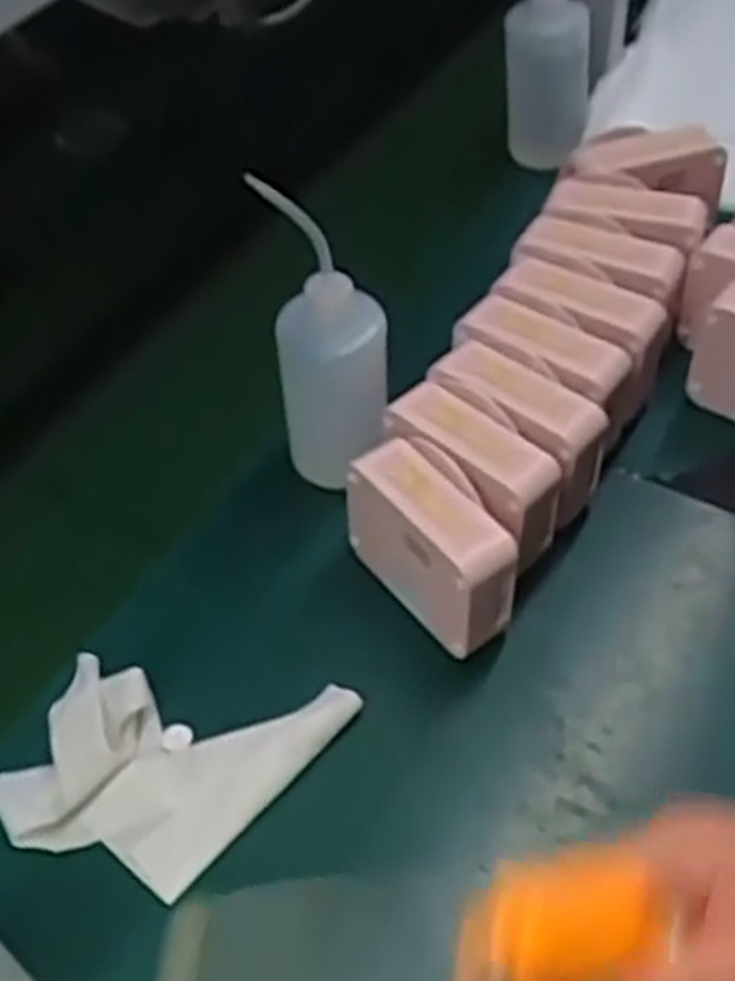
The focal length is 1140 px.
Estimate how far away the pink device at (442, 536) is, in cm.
75.8
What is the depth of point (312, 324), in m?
0.75
